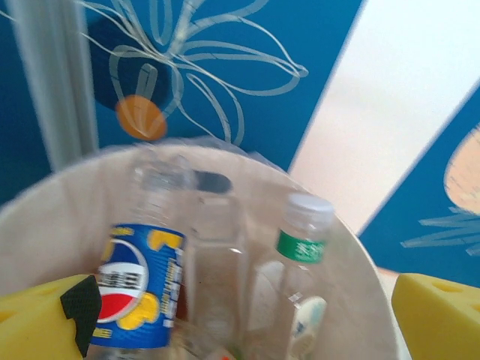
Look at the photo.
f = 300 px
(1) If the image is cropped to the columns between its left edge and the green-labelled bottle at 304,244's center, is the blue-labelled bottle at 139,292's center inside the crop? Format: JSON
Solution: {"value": "yes"}
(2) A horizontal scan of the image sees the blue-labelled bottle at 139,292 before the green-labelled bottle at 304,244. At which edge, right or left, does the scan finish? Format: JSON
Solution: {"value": "right"}
